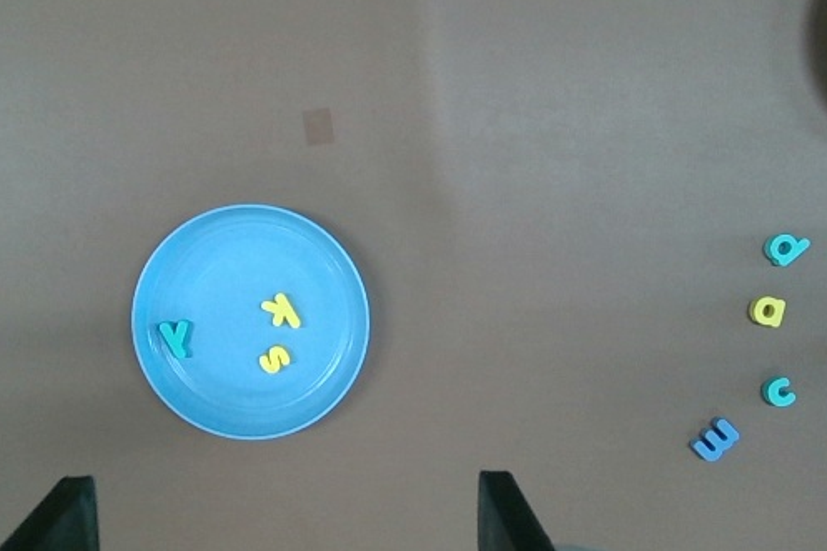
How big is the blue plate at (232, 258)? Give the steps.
True span ≈ 19.8 cm
Opposite edges: (132, 322), (368, 322)
Span in the image = 368 - 132 = 236 px
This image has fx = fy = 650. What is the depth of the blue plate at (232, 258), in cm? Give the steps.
Distance = focal length · true span / span in the image = 650 · 19.8 / 236 = 54.5 cm
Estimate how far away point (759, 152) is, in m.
0.553
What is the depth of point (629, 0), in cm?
54.7
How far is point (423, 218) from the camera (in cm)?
55.6
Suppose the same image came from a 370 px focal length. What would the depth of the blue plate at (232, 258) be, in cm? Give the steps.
Distance = focal length · true span / span in the image = 370 · 19.8 / 236 = 31.0 cm
